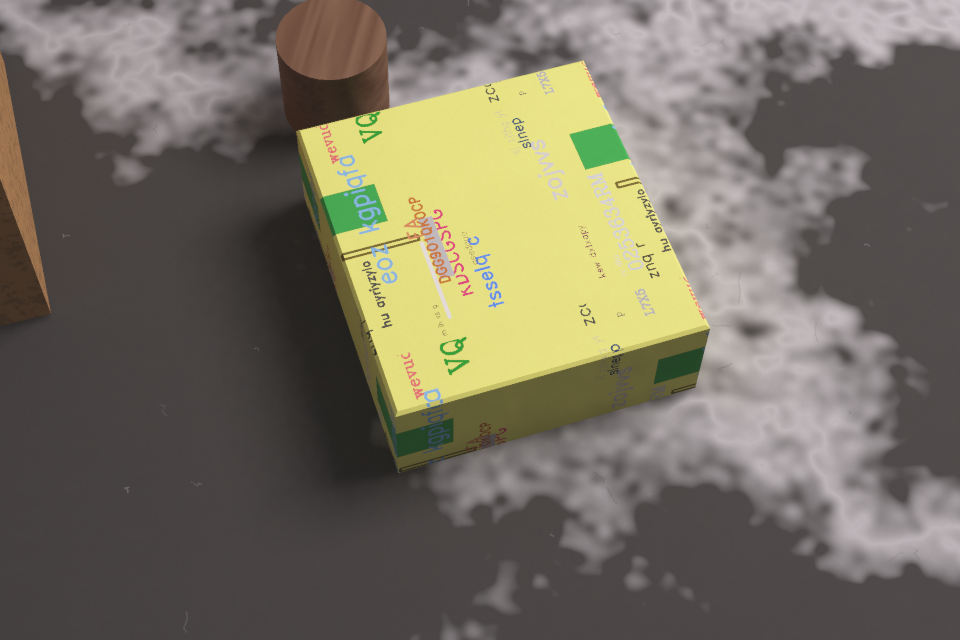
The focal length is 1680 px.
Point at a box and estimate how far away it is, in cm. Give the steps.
Position in the image: (498, 264)
Endpoints: (458, 92), (554, 427)
Span in the image = sqrt((554 - 458)^2 + (427 - 92)^2) = 348 px
Real span ≈ 8.8 cm
Distance = focal length * real span / span in the image = 1680 * 8.8 / 348 = 42.5 cm
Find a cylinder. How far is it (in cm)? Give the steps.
Position in the image: (332, 62)
Endpoints: (279, 68), (386, 54)
Span in the image = sqrt((386 - 279)^2 + (68 - 54)^2) = 108 px
Real span ≈ 2.7 cm
Distance = focal length * real span / span in the image = 1680 * 2.7 / 108 = 42.0 cm
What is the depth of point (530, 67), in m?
0.46
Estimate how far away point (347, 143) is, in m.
0.41
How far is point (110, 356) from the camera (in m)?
0.41
